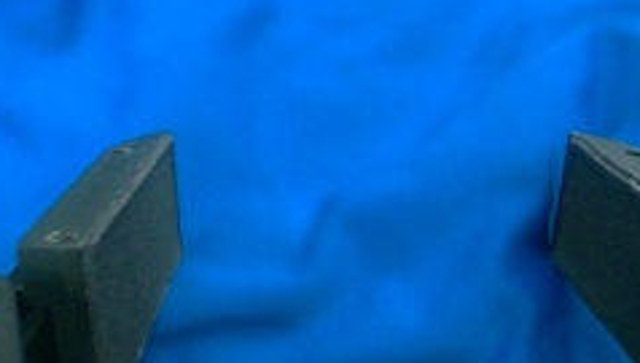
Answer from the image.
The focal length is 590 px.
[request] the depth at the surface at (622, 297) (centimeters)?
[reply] 8.6
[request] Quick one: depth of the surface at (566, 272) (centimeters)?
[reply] 10.3
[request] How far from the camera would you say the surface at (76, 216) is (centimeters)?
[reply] 7.3
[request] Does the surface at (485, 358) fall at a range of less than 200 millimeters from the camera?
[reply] yes
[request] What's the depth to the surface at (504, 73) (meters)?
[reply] 0.129
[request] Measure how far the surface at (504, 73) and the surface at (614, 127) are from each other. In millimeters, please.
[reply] 25
